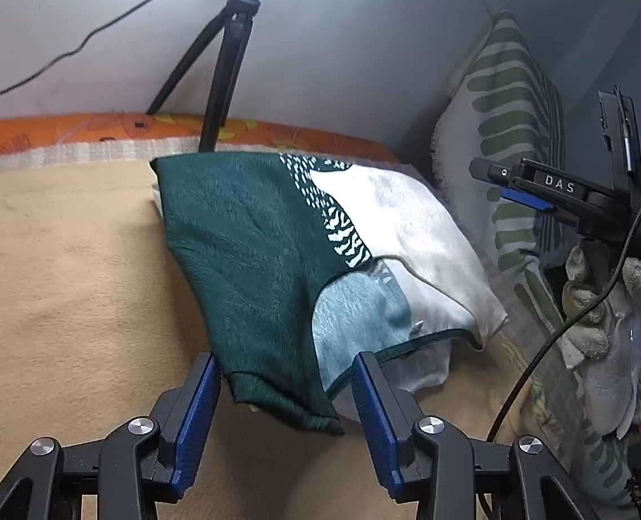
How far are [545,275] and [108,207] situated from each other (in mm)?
736

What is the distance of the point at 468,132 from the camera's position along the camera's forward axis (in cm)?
54.8

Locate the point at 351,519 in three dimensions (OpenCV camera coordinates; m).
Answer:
(0.022, 0.149, 0.158)

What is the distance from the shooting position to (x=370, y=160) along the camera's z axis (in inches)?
20.96

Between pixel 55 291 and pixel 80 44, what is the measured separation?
24.1 cm

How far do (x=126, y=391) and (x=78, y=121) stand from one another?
282mm

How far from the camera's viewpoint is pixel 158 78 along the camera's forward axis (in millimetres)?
301

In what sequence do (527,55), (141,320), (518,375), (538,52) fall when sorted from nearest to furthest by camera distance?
(141,320) → (518,375) → (527,55) → (538,52)

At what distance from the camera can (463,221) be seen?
0.582 metres

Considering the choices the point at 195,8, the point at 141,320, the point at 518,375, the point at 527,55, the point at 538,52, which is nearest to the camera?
the point at 141,320

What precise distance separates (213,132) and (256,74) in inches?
5.40

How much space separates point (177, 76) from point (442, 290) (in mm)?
334

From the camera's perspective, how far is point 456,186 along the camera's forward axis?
581 mm

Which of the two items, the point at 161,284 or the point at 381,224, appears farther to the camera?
the point at 381,224

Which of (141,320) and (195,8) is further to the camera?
(195,8)

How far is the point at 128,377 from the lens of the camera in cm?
15.3

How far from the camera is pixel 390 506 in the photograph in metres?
0.173

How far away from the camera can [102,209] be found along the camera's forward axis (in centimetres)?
21.1

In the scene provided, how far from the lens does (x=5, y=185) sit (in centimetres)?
17.5

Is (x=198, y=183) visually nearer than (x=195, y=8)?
Yes

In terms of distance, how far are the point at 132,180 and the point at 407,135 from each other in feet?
1.818

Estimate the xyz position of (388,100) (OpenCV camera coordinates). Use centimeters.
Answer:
(12.1, -27.2, 53.8)

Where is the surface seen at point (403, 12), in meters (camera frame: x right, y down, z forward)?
(0.128, -0.352, 0.391)
